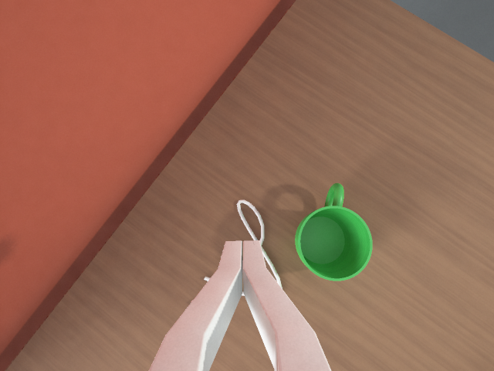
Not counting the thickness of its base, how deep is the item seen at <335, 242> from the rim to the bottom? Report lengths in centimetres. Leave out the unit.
6.2
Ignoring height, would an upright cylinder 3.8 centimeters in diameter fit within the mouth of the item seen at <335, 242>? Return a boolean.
true
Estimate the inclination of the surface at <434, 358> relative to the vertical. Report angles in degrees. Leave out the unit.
90
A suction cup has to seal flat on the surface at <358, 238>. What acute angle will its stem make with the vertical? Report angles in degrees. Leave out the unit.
85
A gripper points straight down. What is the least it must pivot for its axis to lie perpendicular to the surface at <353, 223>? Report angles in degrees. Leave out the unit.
86
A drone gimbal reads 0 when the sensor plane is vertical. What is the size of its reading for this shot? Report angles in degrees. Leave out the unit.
82
